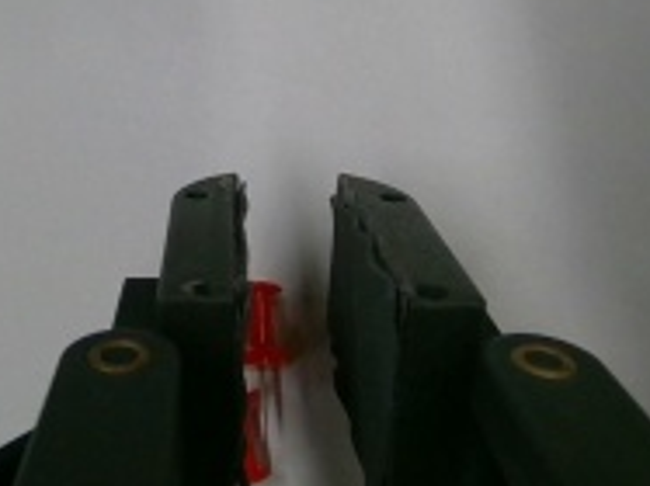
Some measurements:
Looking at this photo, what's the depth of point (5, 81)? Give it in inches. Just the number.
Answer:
5.2
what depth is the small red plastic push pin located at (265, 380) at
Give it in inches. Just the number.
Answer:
4.7
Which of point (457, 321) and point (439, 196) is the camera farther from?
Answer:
point (439, 196)
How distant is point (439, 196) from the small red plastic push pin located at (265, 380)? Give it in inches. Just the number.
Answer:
1.6
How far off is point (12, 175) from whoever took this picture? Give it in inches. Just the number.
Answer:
5.1
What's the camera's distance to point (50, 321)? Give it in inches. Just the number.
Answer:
4.8
